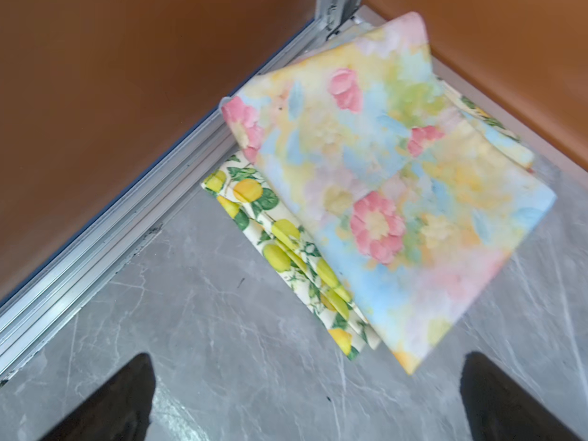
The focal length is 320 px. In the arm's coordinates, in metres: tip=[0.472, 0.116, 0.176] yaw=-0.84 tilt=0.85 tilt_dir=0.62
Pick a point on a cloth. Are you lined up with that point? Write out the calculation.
Cloth: at (417, 208)
Where the gripper would land if lowered vertically: (286, 341)
Gap right in the image ≈ 0.096 m
Gap up in the image ≈ 0.090 m
Image right, in the arm's axes = (cos(yaw), sin(yaw)) = (cos(-0.84), sin(-0.84)) = (0.667, -0.745)
Image up, in the arm's axes = (-sin(yaw), cos(yaw)) = (0.745, 0.667)
Move = gap right * image right + gap up * image up = 0.096 * (0.667, -0.745) + 0.090 * (0.745, 0.667) = (0.131, -0.011) m
Goal = tip + move = (0.472, 0.116) + (0.131, -0.011) = (0.603, 0.105) m
Length of the move = sqrt(0.131^2 + (-0.011)^2) = 0.131 m
Lined up (within 0.02 m)? 0.131 >= 0.02, so no
